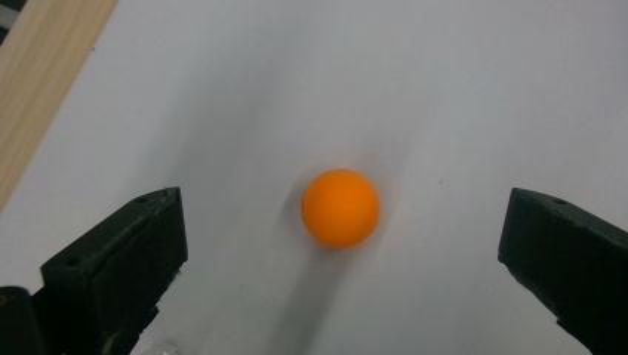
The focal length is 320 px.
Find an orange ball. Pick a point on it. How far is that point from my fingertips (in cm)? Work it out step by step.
Where the fingertips would meet: pixel (341, 198), depth ≈ 11.4 cm
Orange ball: pixel (341, 206), depth ≈ 15.2 cm
Forward = object depth - fingertip depth = 15.2 - 11.4 = 3.8 cm
Right of the fingertips ≈ 0.3 cm
Down from the fingertips ≈ 0.6 cm
Distance = √(forward² + right² + down²) = √(3.8² + 0.3² + 0.6²) = 3.9 cm
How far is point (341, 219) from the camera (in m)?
0.152
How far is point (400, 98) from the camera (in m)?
0.195
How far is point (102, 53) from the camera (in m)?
0.220
